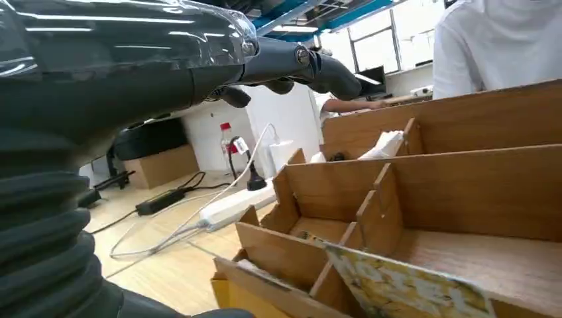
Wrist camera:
The z-distance from the camera to the patterned card @ <411, 287> is 80 millimeters.
The z-distance from the camera to the surface at <547, 253> is 131 millimeters.
Of the two, the surface at <404, 281> and the surface at <239, 304>, the farther is the surface at <239, 304>.
The surface at <525, 294> sits 117 millimeters from the camera.
The camera sees the surface at <458, 270> at a depth of 140 millimeters.
The direct distance between the surface at <413, 273> and the patterned card @ <411, 287> works out to 8 millimeters.
The 3D distance between the surface at <458, 270> and the surface at <547, 253> comes to 39 millimeters.
The surface at <345, 256> lies at a distance from the surface at <525, 294> of about 87 millimeters.
